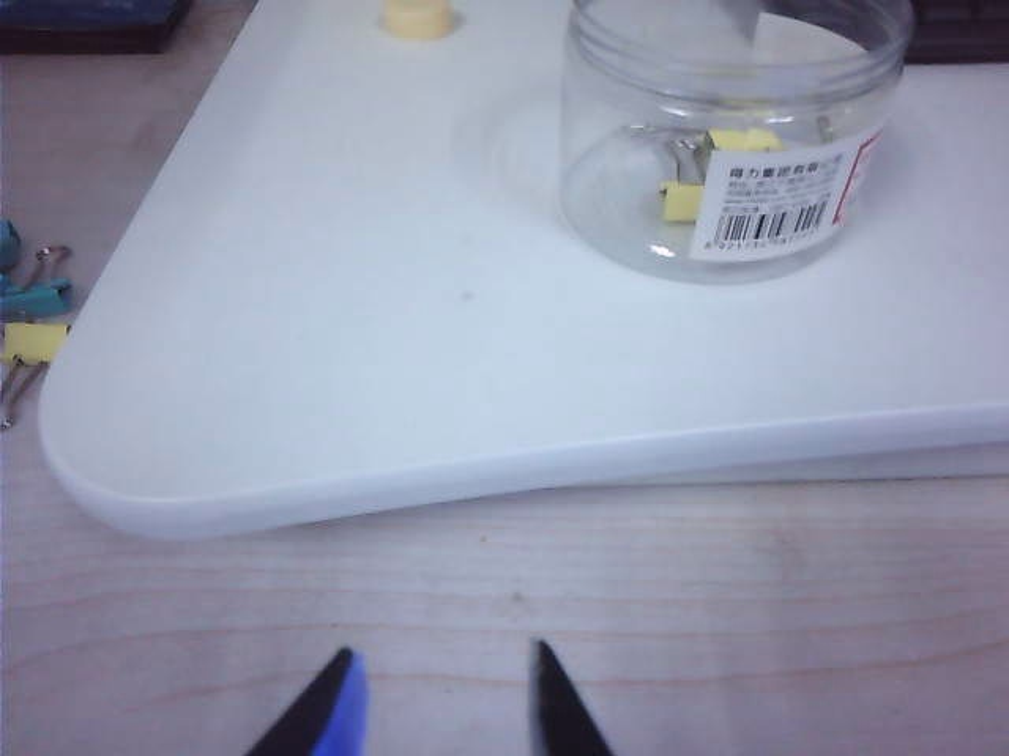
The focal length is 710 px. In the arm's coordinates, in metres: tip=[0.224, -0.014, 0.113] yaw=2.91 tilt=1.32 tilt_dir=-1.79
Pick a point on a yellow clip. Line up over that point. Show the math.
Yellow clip: pixel (29, 342)
Going straight down, the gripper lands: below the picture
Offset right in the picture ≈ -0.187 m
Offset up in the picture ≈ 0.169 m
Picture right, in the arm's axes = (cos(yaw), sin(yaw)) = (cos(2.91), sin(2.91)) = (-0.973, 0.230)
Picture up, in the arm's axes = (-sin(yaw), cos(yaw)) = (-0.230, -0.973)
Move = offset right * picture right + offset up * picture up = -0.187 * (-0.973, 0.230) + 0.169 * (-0.230, -0.973) = (0.143, -0.207) m
Goal = tip + move = (0.224, -0.014) + (0.143, -0.207) = (0.367, -0.221) m
Distance to move = sqrt(0.143^2 + (-0.207)^2) = 0.252 m
Lined up to begin with (within 0.02 m)? 0.252 >= 0.02, so no
